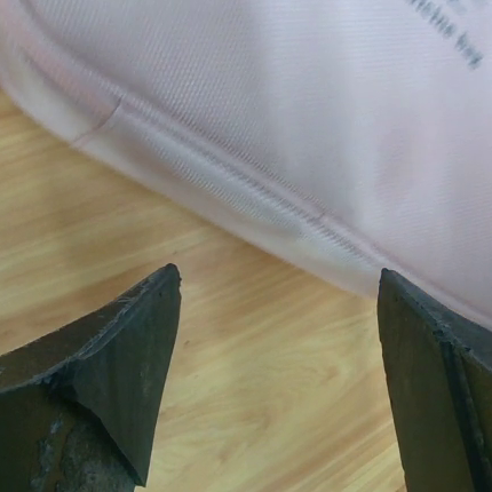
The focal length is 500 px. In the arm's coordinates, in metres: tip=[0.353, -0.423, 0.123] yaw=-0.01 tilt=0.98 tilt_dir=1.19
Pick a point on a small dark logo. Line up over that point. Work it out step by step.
Small dark logo: at (434, 17)
Where the gripper would land: (175, 255)
Gap right in the picture ≈ 0.066 m
Gap up in the picture ≈ 0.093 m
Picture right, in the arm's axes = (cos(yaw), sin(yaw)) = (cos(-0.01), sin(-0.01)) = (1.000, -0.010)
Picture up, in the arm's axes = (-sin(yaw), cos(yaw)) = (0.010, 1.000)
Move = gap right × picture right + gap up × picture up = 0.066 × (1.000, -0.010) + 0.093 × (0.010, 1.000) = (0.067, 0.092) m
Goal = tip + move = (0.353, -0.423) + (0.067, 0.092) = (0.420, -0.331) m
Distance to move = √(0.067² + 0.092²) = 0.114 m
Lined up before the move (within 0.02 m)? 0.114 ≥ 0.02, so no
